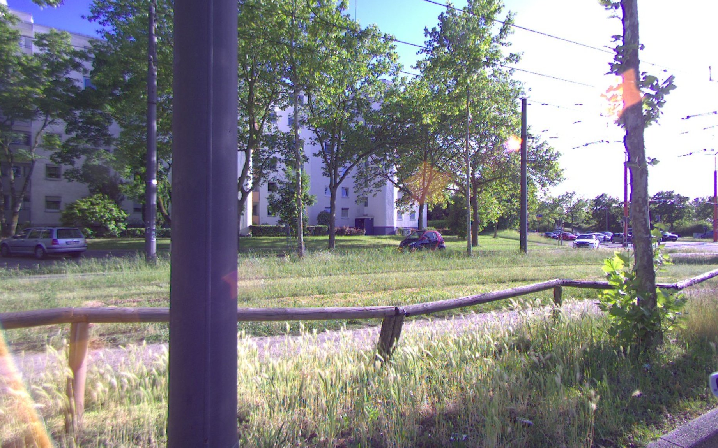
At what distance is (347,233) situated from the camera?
4241 cm

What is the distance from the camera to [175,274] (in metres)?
10.1

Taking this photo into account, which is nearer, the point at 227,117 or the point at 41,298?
the point at 227,117

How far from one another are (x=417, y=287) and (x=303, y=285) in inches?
101

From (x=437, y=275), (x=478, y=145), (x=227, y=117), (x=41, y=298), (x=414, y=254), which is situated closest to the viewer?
(x=227, y=117)

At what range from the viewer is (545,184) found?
113 feet

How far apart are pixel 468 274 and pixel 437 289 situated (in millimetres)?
2700

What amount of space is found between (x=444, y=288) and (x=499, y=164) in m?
24.1

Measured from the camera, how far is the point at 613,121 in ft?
15.0

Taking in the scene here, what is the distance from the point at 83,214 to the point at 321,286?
32145 mm

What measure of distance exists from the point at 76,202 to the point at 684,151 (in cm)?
4198

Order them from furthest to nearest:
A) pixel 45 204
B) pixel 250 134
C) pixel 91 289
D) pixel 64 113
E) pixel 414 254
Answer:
pixel 45 204 → pixel 64 113 → pixel 250 134 → pixel 414 254 → pixel 91 289

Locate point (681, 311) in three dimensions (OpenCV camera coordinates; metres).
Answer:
(4.14, 1.08, 4.96)

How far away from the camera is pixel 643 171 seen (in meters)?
4.34

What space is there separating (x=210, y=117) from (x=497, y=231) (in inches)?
2513

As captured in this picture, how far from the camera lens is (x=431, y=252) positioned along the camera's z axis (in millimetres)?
14978

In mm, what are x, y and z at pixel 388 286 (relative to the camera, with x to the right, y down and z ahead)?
(695, 1413, 9029)

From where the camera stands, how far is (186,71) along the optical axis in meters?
1.80

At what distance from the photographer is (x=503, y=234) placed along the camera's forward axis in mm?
59486

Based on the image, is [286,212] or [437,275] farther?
[286,212]

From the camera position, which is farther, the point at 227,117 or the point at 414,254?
the point at 414,254

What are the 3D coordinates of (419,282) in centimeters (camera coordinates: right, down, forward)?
(148, 139, 943)

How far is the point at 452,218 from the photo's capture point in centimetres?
4884
